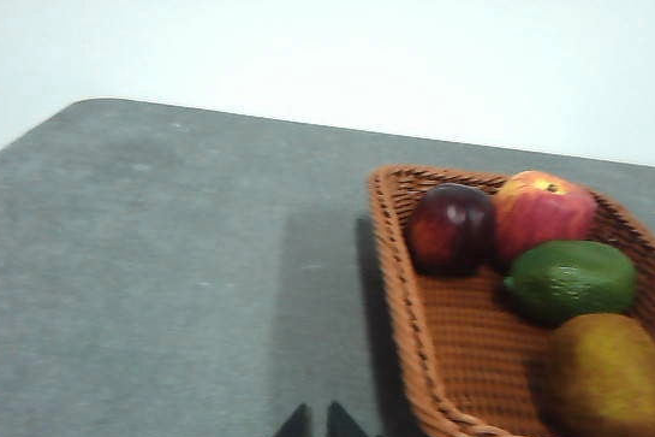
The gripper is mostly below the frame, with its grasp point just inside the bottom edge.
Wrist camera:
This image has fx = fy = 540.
To center on the green fruit near (571, 277), the arm must translate right.
Right now, the golden oval fruit is 182mm from the gripper tips.
The lateral correction needed for the red apple is to the right.
Relative to the gripper, the wicker basket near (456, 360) is on the right.
